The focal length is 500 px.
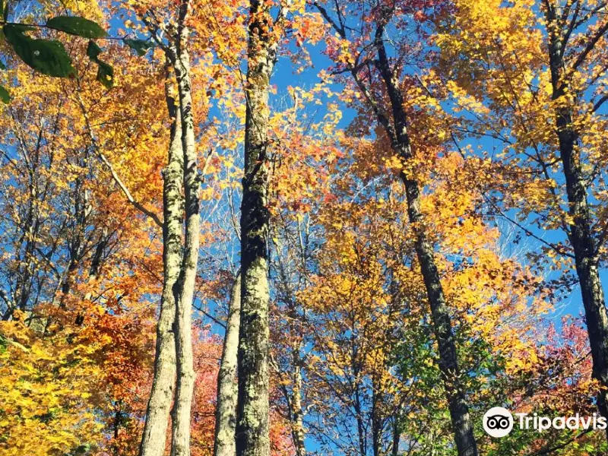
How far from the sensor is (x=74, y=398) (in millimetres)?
13375

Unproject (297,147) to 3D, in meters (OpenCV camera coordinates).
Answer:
(-0.10, -1.30, 8.11)

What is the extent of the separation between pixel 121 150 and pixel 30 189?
343 centimetres

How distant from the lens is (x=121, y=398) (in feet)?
61.7

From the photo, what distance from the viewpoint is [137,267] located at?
64.0 ft

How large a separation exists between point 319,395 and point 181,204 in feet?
18.4

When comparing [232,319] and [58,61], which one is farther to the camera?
[232,319]

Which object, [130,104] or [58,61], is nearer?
[58,61]

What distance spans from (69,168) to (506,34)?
44.1ft

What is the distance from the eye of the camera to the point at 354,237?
11936mm

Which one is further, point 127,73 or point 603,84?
point 127,73

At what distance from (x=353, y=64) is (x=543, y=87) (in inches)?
168

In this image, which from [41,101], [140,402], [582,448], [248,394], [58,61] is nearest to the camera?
[58,61]

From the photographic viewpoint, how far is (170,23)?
369 inches

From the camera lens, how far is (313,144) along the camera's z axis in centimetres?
888

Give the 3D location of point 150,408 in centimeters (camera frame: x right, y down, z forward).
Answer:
(-255, 300, 844)

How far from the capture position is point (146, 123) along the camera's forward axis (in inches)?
560

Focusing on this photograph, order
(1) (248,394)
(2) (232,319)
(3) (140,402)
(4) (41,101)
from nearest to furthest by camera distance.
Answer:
(1) (248,394)
(2) (232,319)
(4) (41,101)
(3) (140,402)

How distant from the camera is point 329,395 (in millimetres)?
11375

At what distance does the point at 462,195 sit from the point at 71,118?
13.3m

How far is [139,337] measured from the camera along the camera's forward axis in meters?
19.3

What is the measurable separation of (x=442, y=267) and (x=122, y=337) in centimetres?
1197

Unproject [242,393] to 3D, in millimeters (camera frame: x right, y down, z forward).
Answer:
(-710, 1899, 5808)
